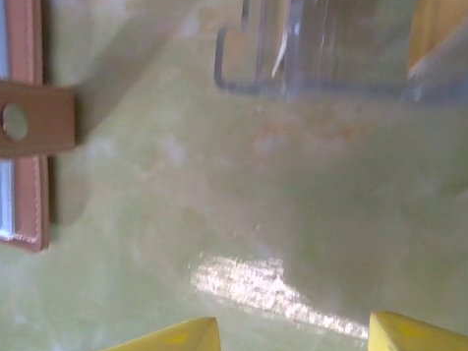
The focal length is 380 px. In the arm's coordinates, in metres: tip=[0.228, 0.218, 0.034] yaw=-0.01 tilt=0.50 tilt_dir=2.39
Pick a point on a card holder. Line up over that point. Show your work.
Card holder: at (9, 197)
Spot straight below the gripper: (321, 296)
Offset right in the picture: about -0.123 m
Offset up in the picture: about 0.029 m
Picture right, in the arm's axes = (cos(yaw), sin(yaw)) = (cos(-0.01), sin(-0.01)) = (1.000, -0.010)
Picture up, in the arm's axes = (-sin(yaw), cos(yaw)) = (0.010, 1.000)
Move = offset right * picture right + offset up * picture up = -0.123 * (1.000, -0.010) + 0.029 * (0.010, 1.000) = (-0.123, 0.030) m
New position = tip + move = (0.228, 0.218) + (-0.123, 0.030) = (0.105, 0.248) m
Length of the move = sqrt((-0.123)^2 + 0.030^2) = 0.127 m
Already lined up (within 0.02 m)? 0.127 >= 0.02, so no
